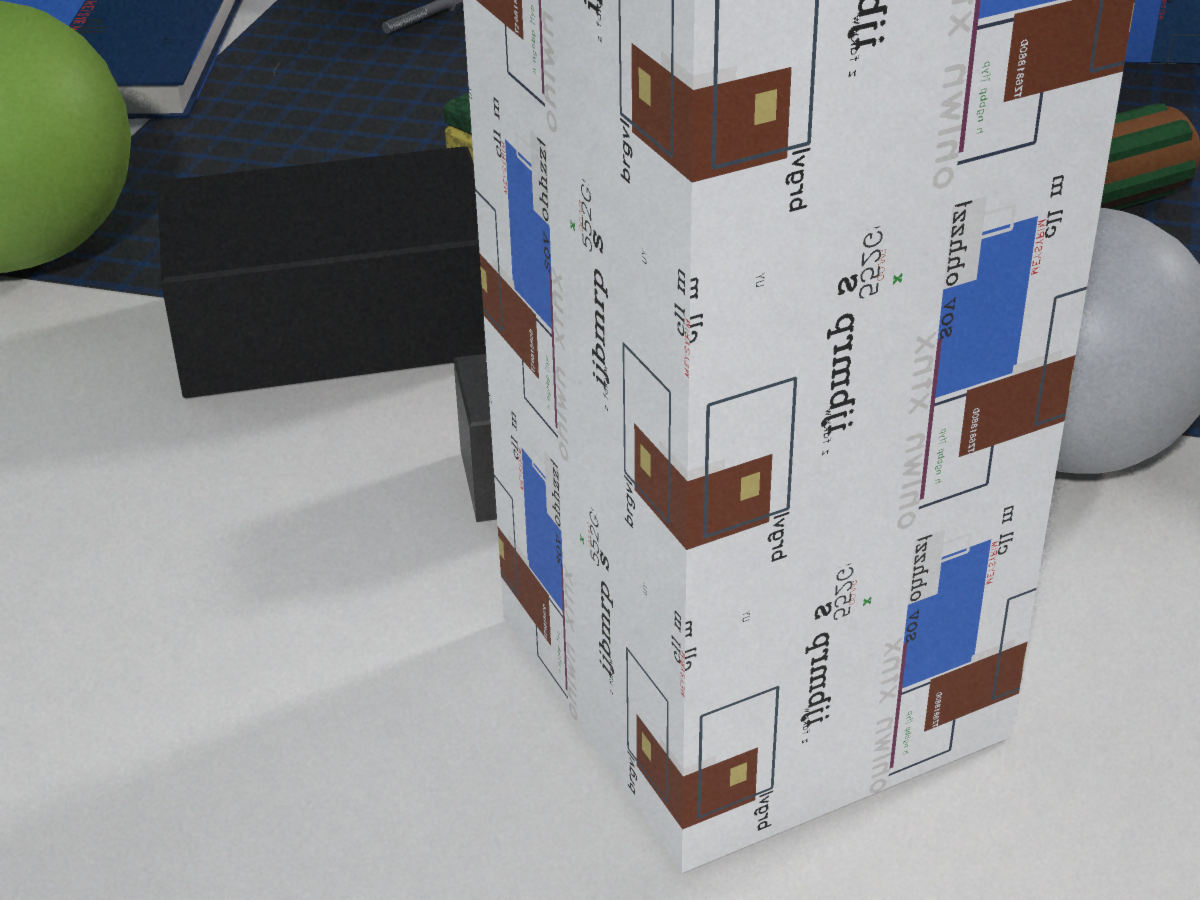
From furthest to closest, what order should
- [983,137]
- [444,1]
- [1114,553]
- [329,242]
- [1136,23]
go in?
[444,1] > [1136,23] > [329,242] > [1114,553] > [983,137]

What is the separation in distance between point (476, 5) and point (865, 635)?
11.8 centimetres

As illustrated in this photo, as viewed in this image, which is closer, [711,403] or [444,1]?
[711,403]

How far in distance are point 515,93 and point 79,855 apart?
0.496 ft

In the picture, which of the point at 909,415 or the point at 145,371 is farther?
the point at 145,371

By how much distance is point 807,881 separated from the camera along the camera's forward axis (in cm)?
30.1

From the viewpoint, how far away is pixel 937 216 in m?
0.248

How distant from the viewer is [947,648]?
0.993ft

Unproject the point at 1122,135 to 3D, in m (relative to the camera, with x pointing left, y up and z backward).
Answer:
(-0.138, 0.083, -0.472)

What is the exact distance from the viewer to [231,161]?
1.702ft

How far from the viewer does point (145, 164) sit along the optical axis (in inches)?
20.40

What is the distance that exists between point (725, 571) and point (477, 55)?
0.090m

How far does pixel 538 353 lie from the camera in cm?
29.3

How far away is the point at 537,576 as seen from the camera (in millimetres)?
328

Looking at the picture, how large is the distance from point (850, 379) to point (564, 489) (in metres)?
0.063

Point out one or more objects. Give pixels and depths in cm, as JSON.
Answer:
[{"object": "block", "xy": [321, 270], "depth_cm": 40.7}]

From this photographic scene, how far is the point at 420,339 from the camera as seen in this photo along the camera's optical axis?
1.390 feet

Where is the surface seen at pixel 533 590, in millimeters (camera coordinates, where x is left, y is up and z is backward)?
(12, -26, -332)
